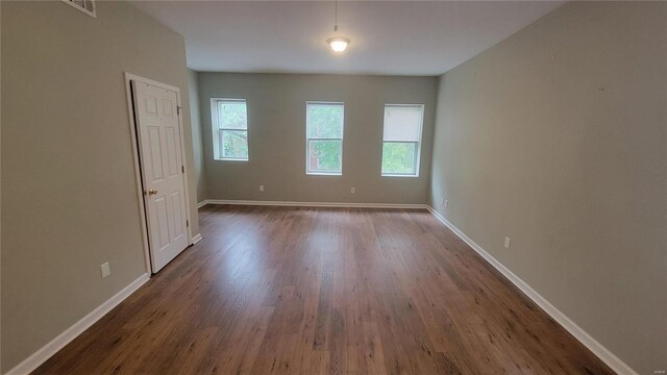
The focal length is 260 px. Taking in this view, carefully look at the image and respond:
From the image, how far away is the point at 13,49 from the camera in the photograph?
1488mm

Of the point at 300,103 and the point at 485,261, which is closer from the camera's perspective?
the point at 485,261

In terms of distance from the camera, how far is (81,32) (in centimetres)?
191

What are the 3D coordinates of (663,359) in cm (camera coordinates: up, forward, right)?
(-98, 146, 187)

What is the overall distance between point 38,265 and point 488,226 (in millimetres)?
4150

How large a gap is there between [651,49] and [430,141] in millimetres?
3726

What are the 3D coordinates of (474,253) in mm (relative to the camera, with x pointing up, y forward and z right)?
(-871, 3391, 1858)

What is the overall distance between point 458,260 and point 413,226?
4.14ft

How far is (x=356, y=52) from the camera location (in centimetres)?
360

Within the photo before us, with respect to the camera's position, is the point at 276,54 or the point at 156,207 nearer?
the point at 156,207

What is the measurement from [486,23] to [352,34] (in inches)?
53.5

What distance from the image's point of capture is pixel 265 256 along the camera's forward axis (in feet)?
10.5

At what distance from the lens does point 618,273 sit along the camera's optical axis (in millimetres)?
1706

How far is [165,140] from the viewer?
2854 mm

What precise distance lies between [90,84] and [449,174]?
4.62m

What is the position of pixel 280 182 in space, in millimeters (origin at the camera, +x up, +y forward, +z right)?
(100, 5484, -1120)

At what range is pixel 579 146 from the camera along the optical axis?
199 cm

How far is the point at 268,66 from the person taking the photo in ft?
14.7

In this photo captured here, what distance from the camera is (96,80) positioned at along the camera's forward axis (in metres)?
2.03

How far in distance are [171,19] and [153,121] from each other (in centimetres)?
106

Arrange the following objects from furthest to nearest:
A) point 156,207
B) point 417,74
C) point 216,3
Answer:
point 417,74
point 156,207
point 216,3

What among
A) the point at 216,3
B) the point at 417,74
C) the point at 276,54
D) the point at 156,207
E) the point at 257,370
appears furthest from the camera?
the point at 417,74

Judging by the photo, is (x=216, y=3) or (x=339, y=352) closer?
(x=339, y=352)
